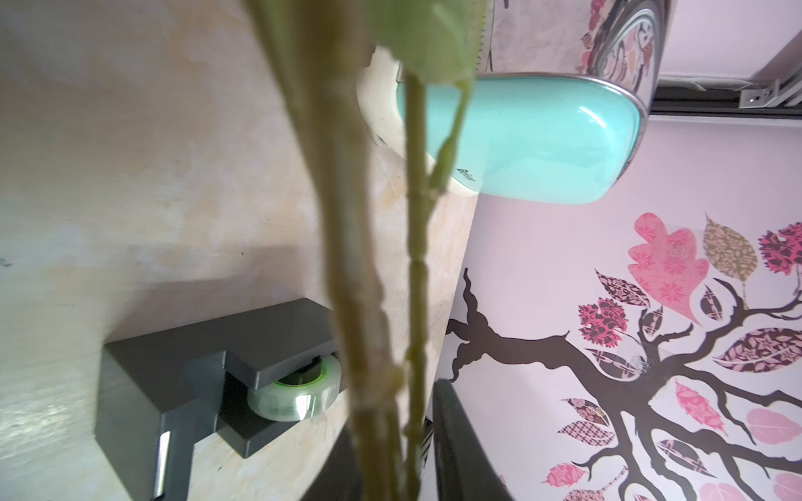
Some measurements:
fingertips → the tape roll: 7.6cm
